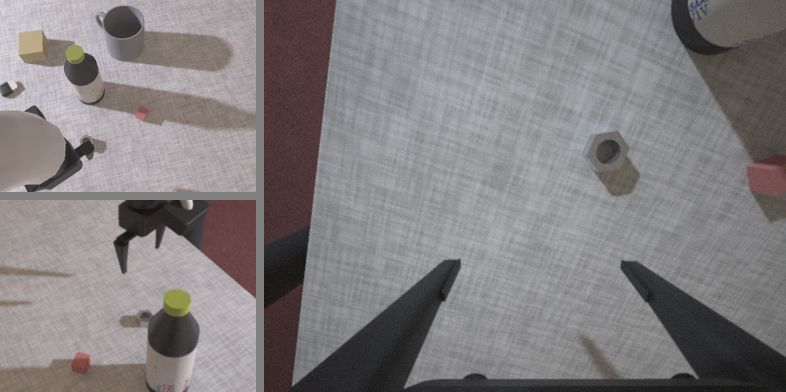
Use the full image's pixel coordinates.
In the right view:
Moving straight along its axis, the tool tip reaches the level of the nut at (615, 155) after 0.064 m.
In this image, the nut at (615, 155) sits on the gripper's right.
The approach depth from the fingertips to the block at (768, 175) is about 0.058 m.
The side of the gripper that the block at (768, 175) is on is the right.
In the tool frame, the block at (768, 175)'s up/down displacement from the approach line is 0.032 m up.
